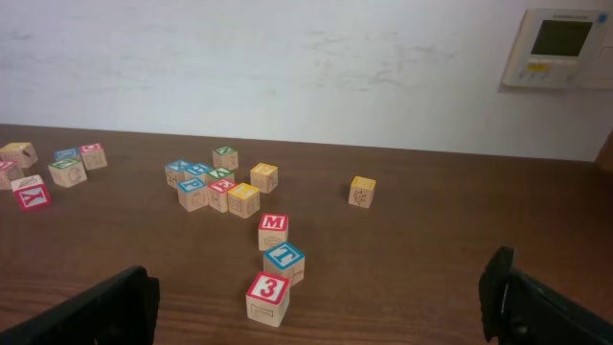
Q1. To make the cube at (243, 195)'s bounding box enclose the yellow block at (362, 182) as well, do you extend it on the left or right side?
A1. Right

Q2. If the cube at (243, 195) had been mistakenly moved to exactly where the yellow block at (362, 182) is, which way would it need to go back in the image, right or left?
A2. Left

